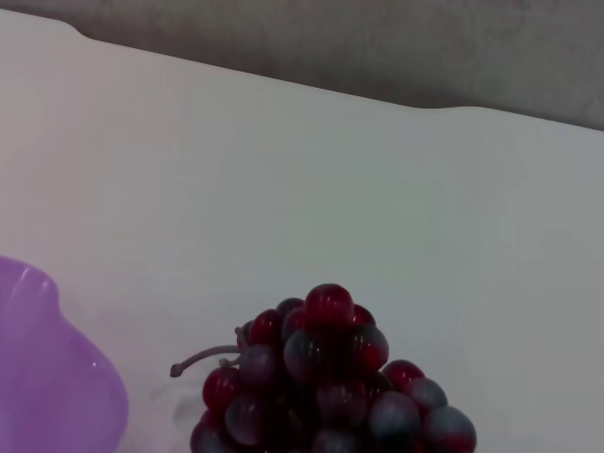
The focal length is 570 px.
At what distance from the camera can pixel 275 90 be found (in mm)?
482

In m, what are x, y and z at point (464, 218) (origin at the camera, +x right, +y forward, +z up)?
(0.101, 0.369, 0.006)

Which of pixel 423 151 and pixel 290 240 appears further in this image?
pixel 423 151

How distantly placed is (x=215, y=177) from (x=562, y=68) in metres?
0.27

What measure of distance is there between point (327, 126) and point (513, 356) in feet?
0.76

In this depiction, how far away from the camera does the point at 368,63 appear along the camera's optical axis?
48.4cm

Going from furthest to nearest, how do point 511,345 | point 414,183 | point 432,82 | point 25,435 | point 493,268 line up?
point 432,82
point 414,183
point 493,268
point 511,345
point 25,435

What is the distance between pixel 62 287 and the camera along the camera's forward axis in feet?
0.99

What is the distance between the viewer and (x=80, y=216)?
347 millimetres

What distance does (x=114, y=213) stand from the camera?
1.150 ft

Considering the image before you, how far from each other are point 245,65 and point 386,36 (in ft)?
0.46

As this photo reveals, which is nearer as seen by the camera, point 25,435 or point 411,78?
point 25,435

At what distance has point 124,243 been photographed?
33.0 cm

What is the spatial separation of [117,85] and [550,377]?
389mm

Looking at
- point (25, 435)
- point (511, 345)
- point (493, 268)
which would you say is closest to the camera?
point (25, 435)

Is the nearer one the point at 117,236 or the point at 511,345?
the point at 511,345

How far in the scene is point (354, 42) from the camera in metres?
0.48

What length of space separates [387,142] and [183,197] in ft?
0.53

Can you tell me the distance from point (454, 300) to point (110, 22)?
0.44 m

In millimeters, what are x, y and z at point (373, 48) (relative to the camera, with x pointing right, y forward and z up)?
(54, 474, 148)

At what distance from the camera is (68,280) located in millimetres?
305

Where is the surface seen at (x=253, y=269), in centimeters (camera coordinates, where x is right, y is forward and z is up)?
(-3.1, 32.0, -2.3)

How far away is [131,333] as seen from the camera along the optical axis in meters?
0.28
